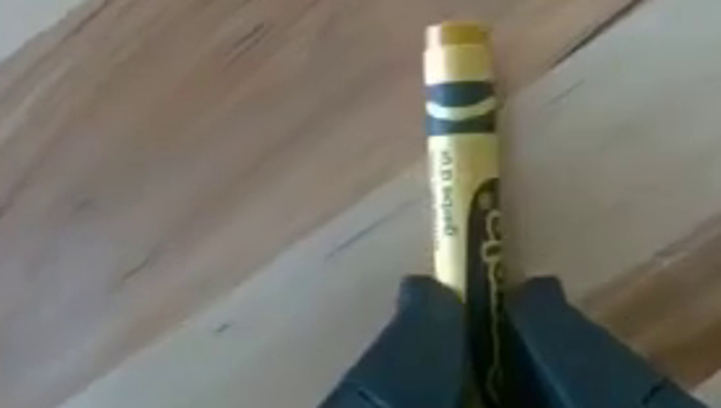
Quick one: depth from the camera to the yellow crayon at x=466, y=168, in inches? Roughly 3.7 in from the viewpoint.
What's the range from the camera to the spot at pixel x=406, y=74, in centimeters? It's roughly 9.8 cm from the lens.
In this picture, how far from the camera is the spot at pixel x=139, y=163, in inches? Roughly 4.1 in from the viewpoint.
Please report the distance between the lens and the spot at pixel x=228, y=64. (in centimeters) 10.2 cm, roughly.
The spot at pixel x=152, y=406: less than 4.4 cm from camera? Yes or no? No
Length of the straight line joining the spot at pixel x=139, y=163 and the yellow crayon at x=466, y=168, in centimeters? It comes to 4.0 cm.
